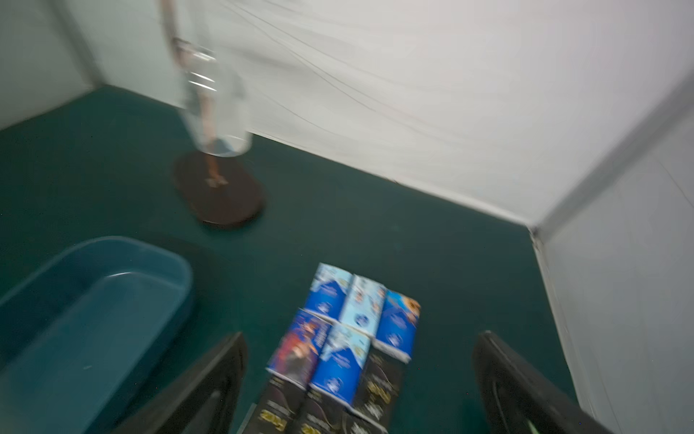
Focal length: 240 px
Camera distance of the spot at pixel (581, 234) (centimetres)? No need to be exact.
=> around 49 cm
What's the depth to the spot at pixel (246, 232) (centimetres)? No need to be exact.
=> around 46 cm
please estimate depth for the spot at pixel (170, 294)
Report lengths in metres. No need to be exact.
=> around 0.37 m
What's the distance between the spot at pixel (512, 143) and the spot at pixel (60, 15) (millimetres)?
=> around 1044 mm
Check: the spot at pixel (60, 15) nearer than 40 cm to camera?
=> no
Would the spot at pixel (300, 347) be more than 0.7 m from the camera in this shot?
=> no
